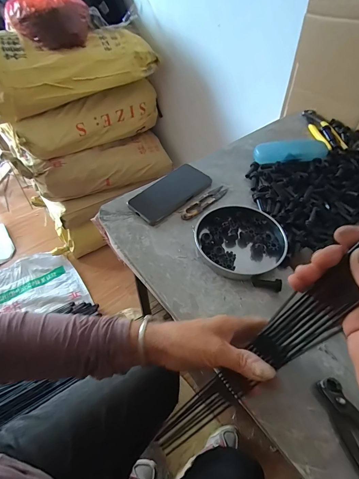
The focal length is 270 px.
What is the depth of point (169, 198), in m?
0.517
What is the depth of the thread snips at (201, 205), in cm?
50.8
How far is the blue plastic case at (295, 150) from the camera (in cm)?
56.7
